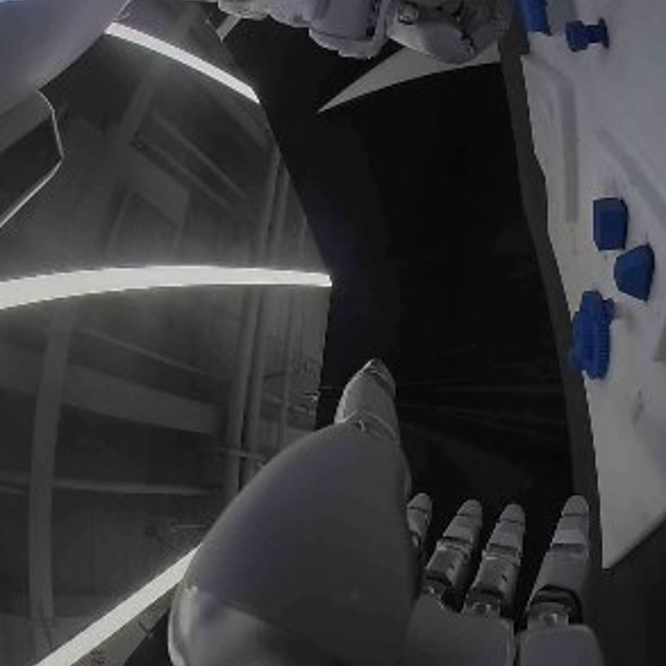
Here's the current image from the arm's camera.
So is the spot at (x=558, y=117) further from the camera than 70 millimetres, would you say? yes
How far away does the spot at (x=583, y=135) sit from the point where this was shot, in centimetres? about 15.5 centimetres
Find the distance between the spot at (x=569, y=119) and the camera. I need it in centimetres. about 16.8 centimetres
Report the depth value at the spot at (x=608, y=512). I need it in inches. about 5.6 inches
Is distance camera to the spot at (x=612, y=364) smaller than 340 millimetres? yes
